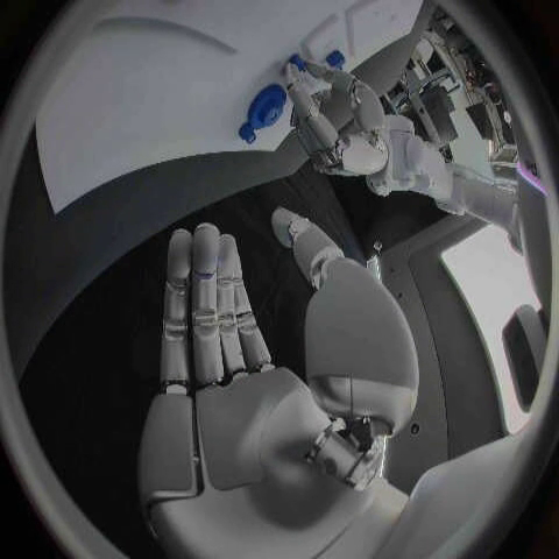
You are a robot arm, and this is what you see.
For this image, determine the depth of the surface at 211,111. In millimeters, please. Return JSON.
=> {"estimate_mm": 116}
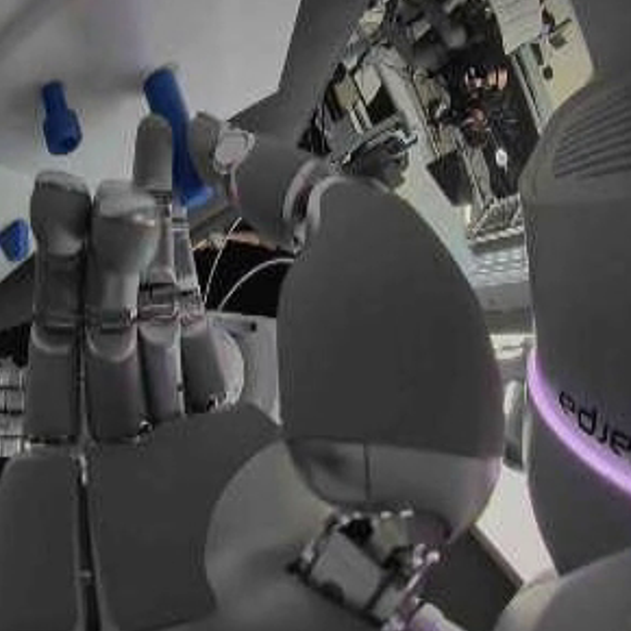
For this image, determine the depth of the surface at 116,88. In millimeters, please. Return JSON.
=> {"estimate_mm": 86}
